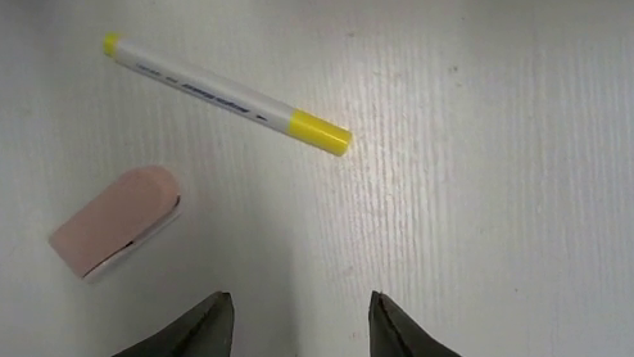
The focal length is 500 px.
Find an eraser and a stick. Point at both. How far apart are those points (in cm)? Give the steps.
Eraser: at (117, 224), depth ≈ 21.0 cm
Stick: at (225, 93), depth ≈ 23.7 cm
Gap in the image plane ≈ 7.5 cm
Depth gap = 23.7 − 21.0 = 2.7 cm
Total distance = √(gap in the image plane² + depth gap²) = √(7.5² + 2.7²) = 8.0 cm
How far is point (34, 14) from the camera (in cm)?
23.1
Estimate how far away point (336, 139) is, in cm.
24.1
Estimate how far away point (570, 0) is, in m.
0.246
